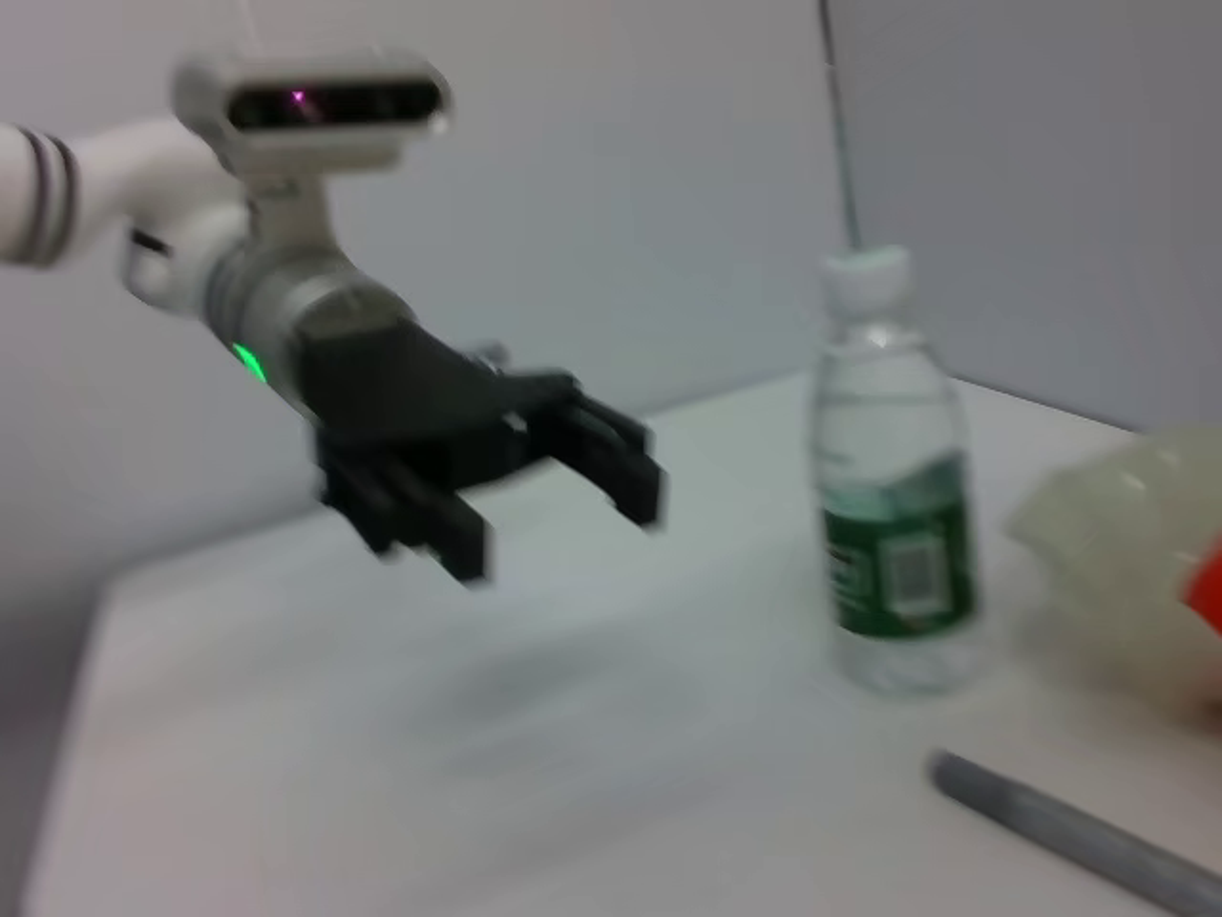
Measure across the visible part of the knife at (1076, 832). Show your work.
Actual span ≈ 1.5 cm
Edge pixels: (1065, 858), (1086, 813)
Span in pixels = √((1086 - 1065)² + (858 - 813)²) = 50 px
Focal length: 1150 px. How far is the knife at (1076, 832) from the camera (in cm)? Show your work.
Depth = focal length × actual span / span in pixels = 1150 × 1.5 / 50 = 34.5 cm
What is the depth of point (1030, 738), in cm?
42.4
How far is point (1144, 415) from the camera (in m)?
0.660
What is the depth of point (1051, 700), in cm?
44.4
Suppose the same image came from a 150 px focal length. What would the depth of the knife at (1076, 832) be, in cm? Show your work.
Depth = focal length × actual span / span in pixels = 150 × 1.5 / 50 = 4.5 cm
